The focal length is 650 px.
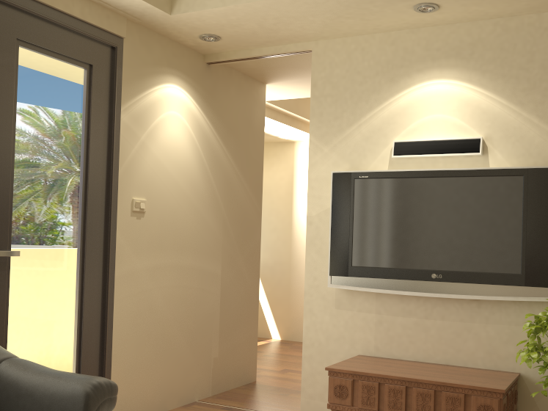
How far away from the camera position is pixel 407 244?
398cm

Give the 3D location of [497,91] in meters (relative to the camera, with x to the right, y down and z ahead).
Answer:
(1.34, -0.68, 3.90)

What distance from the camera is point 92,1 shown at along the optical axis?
12.9ft

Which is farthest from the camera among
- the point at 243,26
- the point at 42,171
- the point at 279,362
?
the point at 279,362

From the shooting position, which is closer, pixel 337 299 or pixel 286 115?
pixel 337 299

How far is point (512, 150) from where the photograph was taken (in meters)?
3.83

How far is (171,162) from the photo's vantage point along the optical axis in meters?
4.61

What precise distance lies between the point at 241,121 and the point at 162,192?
1200mm

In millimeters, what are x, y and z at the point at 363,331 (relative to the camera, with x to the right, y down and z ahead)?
(584, 821, 4197)

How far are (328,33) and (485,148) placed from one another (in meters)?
1.29

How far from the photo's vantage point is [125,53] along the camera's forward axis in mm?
4209

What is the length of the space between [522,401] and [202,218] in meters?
2.56

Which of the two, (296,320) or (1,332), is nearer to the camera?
(1,332)

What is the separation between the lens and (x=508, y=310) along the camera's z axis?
12.4 feet

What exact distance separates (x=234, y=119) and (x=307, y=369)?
83.3 inches

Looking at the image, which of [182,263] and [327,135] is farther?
[182,263]

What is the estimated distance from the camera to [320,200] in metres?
4.41

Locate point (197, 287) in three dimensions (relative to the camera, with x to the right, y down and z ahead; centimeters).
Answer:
(-57, 61, 488)

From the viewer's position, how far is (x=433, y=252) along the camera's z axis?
3.89 meters

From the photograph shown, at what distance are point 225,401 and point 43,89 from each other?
2593mm

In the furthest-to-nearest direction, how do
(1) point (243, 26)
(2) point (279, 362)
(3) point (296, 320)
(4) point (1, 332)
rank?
(3) point (296, 320) → (2) point (279, 362) → (1) point (243, 26) → (4) point (1, 332)

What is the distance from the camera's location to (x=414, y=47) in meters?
4.17

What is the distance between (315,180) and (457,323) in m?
1.33
